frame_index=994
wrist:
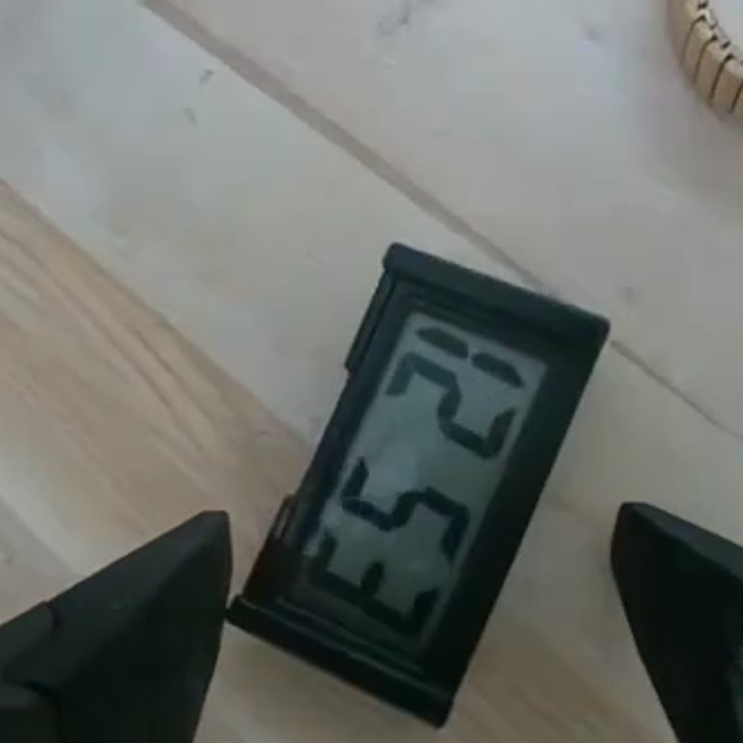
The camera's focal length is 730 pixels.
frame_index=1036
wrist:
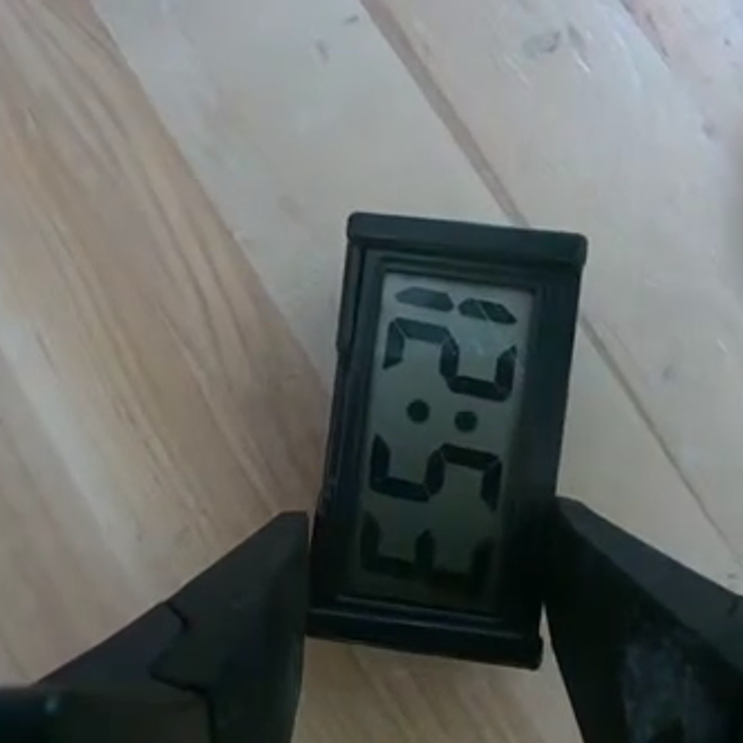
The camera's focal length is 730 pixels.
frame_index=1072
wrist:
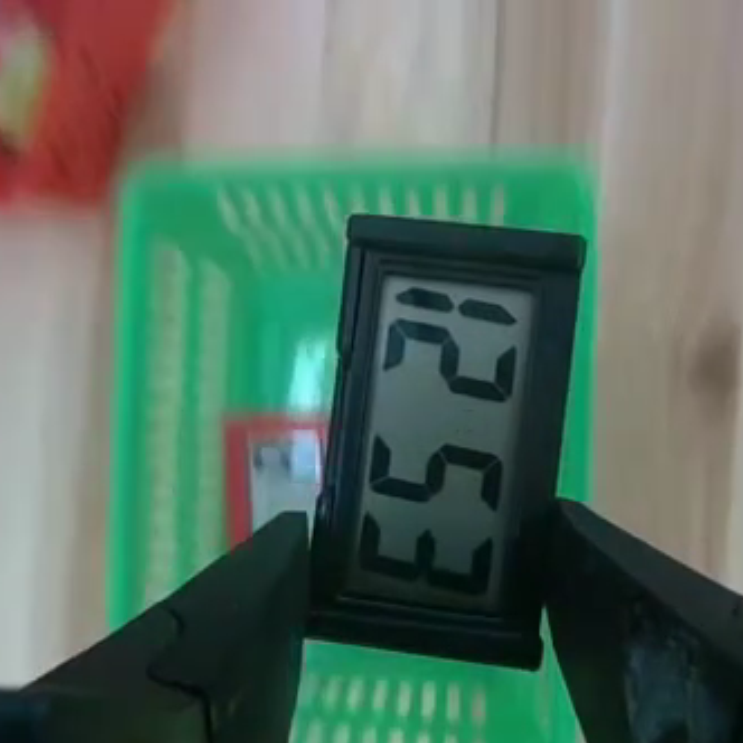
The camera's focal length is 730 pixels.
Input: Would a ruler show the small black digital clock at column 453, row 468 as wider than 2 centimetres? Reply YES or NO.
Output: YES
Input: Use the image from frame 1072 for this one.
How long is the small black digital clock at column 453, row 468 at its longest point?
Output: In real life, the small black digital clock at column 453, row 468 is about 6.4 centimetres long.
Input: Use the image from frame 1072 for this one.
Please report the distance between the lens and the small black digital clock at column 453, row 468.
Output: Seen from the camera, the small black digital clock at column 453, row 468 lies at a depth of 10.7 centimetres.
